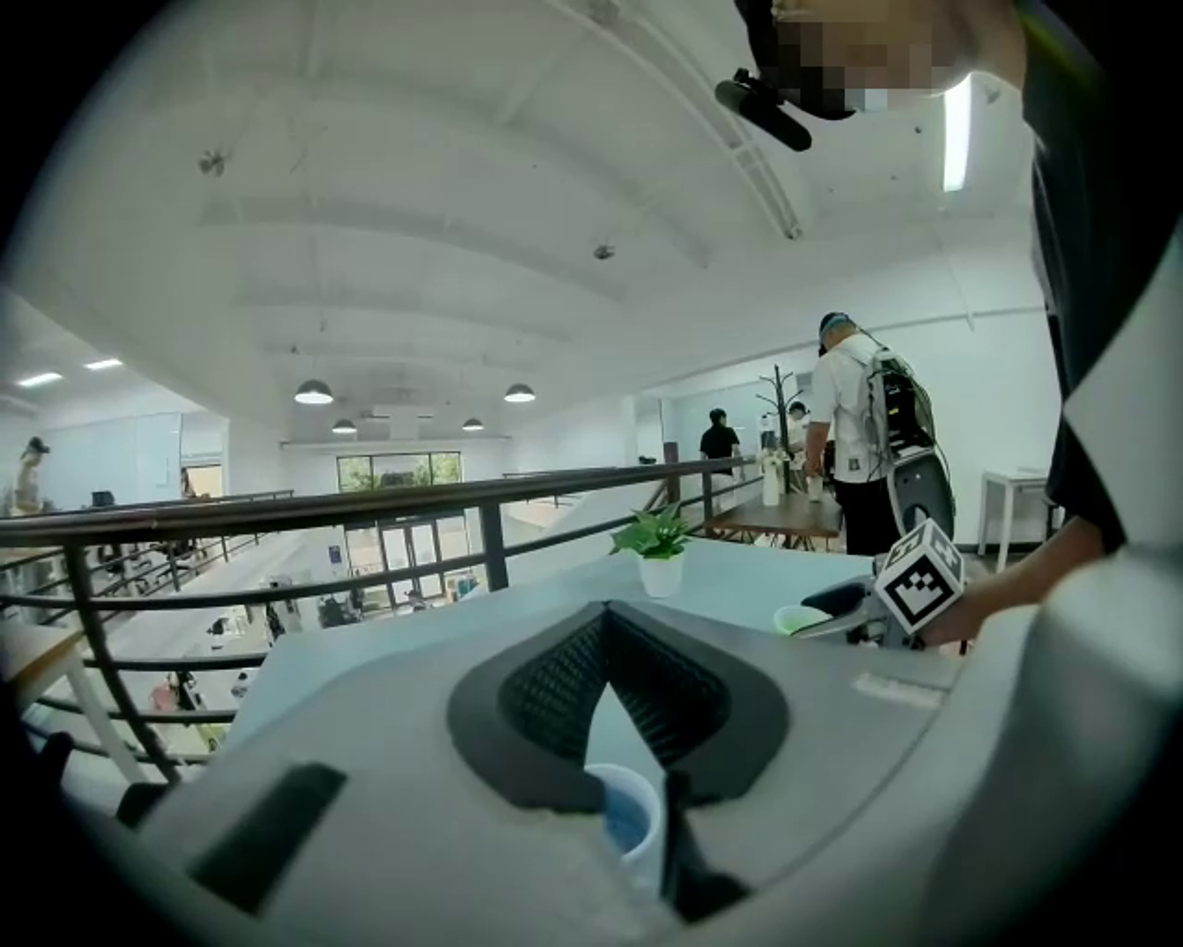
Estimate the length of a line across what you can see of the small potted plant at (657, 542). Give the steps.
True span ≈ 14.7 cm
Endpoints: (636, 518), (681, 570)
Span in the image = sqrt((681 - 636)^2 + (570 - 518)^2) = 69 px
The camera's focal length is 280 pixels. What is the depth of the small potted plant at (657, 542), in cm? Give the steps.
Distance from the camera = focal length * true span / span in the image = 280 * 14.7 / 69 = 59.7 cm
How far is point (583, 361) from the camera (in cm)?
514.1
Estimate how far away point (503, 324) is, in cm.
434.7
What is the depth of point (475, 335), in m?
4.48
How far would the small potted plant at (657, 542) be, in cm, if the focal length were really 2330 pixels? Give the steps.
Distance from the camera = focal length * true span / span in the image = 2330 * 14.7 / 69 = 496.4 cm
